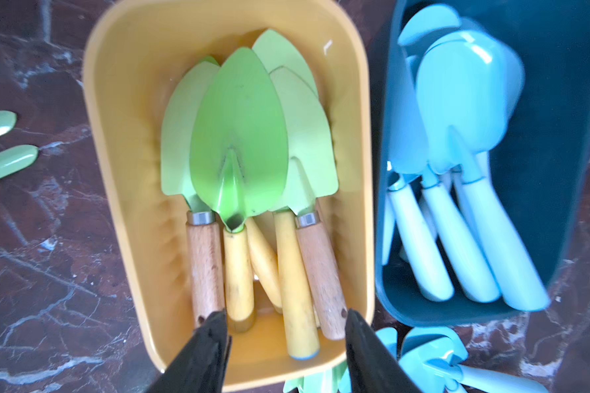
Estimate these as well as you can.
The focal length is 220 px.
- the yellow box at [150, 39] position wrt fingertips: Left by 87 mm, then up by 108 mm, then forward by 109 mm.
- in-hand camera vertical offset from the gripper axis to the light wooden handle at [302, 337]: Down by 72 mm.
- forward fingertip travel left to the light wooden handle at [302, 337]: 39 mm.
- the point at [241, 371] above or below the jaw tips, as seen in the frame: Below.
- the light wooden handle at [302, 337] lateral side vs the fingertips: Right.
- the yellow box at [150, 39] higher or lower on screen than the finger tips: Higher.
